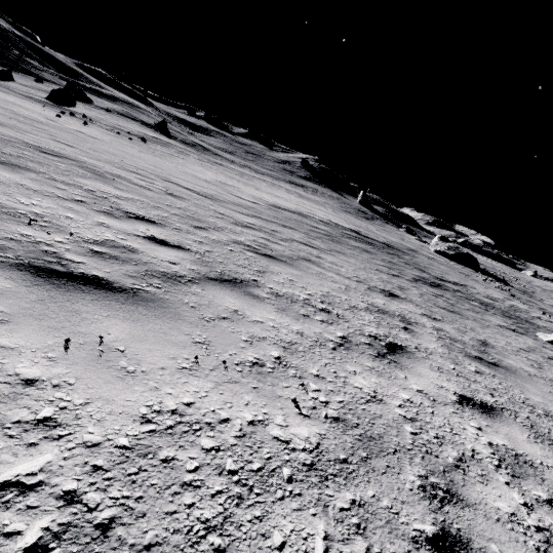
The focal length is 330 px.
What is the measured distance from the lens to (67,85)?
41869mm

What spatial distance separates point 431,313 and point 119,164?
9.93 m

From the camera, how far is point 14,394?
1.33 meters

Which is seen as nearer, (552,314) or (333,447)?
(333,447)

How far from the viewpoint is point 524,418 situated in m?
3.55

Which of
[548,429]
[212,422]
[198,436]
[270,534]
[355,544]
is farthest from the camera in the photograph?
[548,429]

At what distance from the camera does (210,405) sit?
174 cm

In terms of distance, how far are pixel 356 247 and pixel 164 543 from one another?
49.7ft

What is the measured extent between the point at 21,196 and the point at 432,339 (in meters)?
6.05

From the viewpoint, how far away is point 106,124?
2485 cm

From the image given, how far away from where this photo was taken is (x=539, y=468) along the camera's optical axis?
8.36 feet

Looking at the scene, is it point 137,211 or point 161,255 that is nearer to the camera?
point 161,255

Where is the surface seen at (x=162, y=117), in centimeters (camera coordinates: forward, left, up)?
(7232, 2462, 3417)

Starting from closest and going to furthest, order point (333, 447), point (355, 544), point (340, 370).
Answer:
point (355, 544) → point (333, 447) → point (340, 370)

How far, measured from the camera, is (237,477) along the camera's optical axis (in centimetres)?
137

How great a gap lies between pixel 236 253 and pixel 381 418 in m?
3.74

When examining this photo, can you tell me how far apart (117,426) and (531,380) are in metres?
6.52

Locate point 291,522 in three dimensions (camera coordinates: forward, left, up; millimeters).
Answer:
(1263, -61, -983)

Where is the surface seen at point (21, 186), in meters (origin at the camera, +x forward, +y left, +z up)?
(4.23, 3.28, 1.15)

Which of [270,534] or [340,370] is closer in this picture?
[270,534]

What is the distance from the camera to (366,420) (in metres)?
2.22

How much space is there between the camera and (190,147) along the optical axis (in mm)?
43256

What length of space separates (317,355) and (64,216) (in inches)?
127
